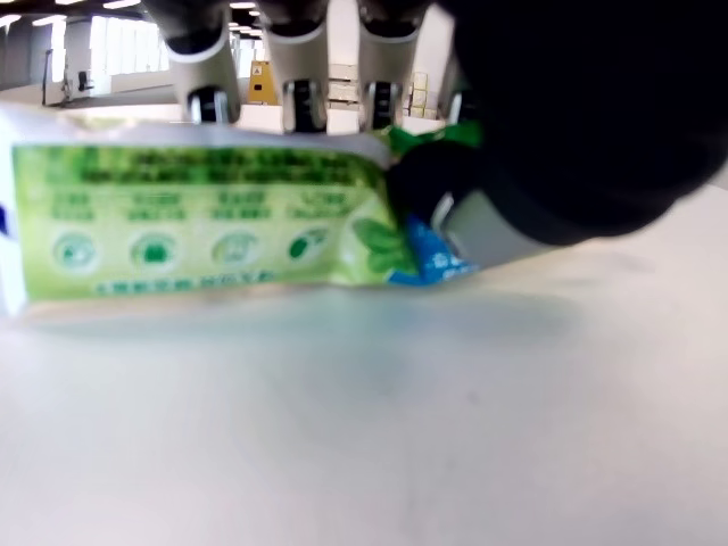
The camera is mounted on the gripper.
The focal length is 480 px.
Prompt: How far is the point at x=31, y=506 from where the picture was taken?
(1) 9.3 cm
(2) 15.4 cm
(3) 25.6 cm
(4) 5.6 cm
Response: (4)

